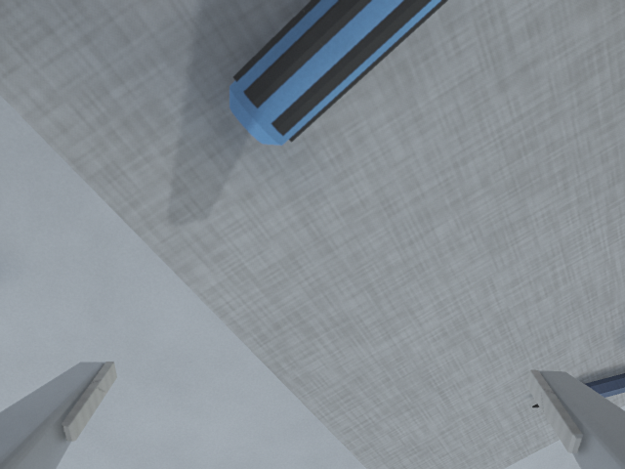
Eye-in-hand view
Prompt: Quick one: how much further out is the spot at (182, 207) than the spot at (320, 73)?
A) 56 millimeters
B) 6 millimeters
C) 13 millimeters
D) 27 millimeters
Response: D

Prompt: Any idea how far the spot at (431, 295) is from the spot at (182, 207)?
A) 60 millimeters
B) 87 millimeters
Response: B

Prompt: Can you tell how far the spot at (431, 295) is from the camera?
A) 150 millimeters
B) 241 millimeters
C) 94 millimeters
Response: A

Prompt: Is the gap between the camera and the spot at (441, 103) smaller than 53 millimeters?
A) Yes
B) No
Response: B

Prompt: How far is the spot at (374, 365) from where the picture was taken?
A) 269 millimeters
B) 162 millimeters
Response: B

Prompt: What distance separates the spot at (485, 370) from the camera?
A) 84 millimeters
B) 177 millimeters
Response: B

